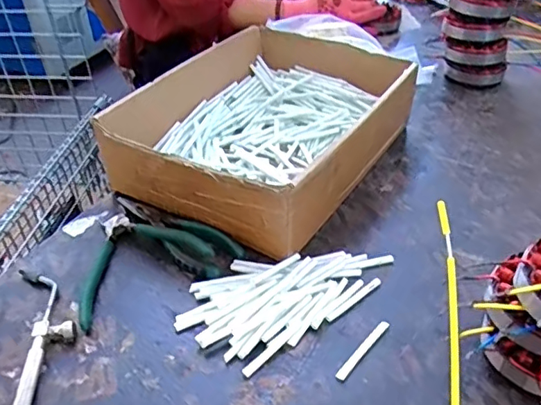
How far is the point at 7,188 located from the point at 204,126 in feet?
3.10

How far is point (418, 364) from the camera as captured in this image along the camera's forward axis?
0.41 m

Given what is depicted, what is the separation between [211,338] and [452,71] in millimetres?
571

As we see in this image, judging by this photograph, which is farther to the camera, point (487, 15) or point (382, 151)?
point (487, 15)

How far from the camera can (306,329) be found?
1.429 ft

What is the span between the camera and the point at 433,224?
0.53 m

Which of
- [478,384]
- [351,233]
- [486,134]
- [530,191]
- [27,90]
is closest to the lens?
[478,384]

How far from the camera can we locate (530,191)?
0.58 m

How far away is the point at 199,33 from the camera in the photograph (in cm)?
108.9

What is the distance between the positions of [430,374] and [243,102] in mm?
418

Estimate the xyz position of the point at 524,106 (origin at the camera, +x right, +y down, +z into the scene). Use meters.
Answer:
(0.350, -0.132, 0.729)

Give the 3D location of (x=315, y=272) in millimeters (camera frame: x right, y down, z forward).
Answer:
(40, 63, 476)

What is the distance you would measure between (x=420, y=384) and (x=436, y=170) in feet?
0.94

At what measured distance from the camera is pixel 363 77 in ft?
2.38

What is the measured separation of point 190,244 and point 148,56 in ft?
2.50

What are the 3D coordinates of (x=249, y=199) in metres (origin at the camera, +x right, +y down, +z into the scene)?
(-0.019, -0.003, 0.462)

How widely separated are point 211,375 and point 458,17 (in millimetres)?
602

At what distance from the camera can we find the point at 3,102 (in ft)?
4.36

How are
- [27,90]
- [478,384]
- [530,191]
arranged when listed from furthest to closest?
[27,90], [530,191], [478,384]

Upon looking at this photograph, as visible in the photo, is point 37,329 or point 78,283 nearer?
point 37,329

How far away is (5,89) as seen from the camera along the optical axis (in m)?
1.27

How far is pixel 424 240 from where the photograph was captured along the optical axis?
51.7 cm
